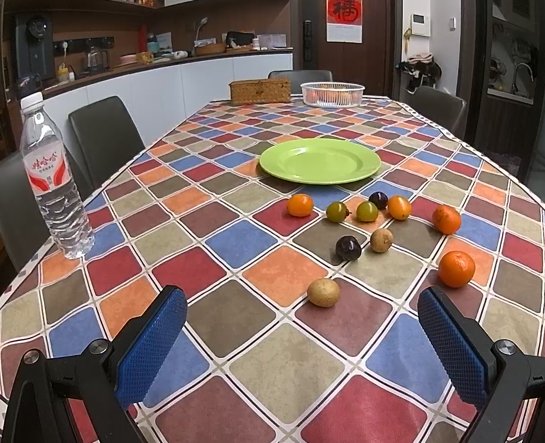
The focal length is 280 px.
more distant: the mandarins near [455, 269] or the spot at [306, 135]	the spot at [306, 135]
the plate near [319, 161] vs the spot at [276, 32] nearer	the plate near [319, 161]
farther of the spot at [408, 379] and the spot at [333, 84]	the spot at [333, 84]
depth gap the spot at [278, 35] vs the spot at [455, 396]	70.7 in
the spot at [303, 248] depth	12.5 in
